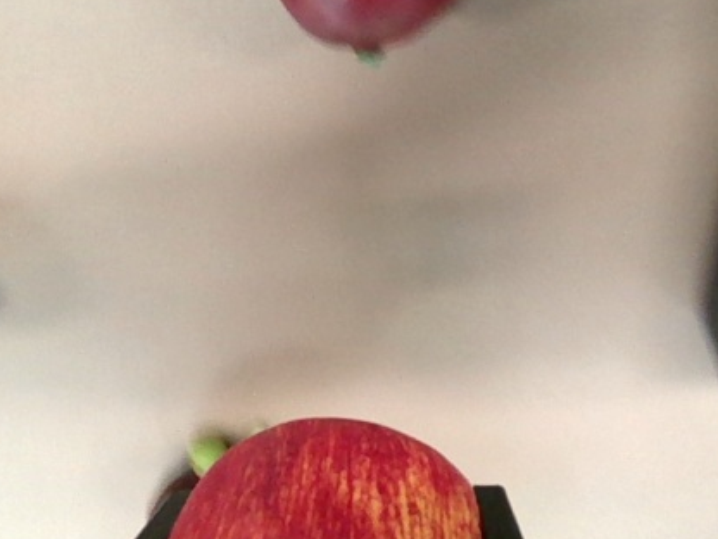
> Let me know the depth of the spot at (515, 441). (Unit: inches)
roughly 13.5 in
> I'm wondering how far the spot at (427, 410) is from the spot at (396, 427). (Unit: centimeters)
roughly 2.0 cm
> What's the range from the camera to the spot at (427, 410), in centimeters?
roughly 33.0 cm
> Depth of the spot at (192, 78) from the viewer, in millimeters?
roughly 229 mm
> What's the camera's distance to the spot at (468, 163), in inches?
roughly 9.7 in
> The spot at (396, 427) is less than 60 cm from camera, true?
yes
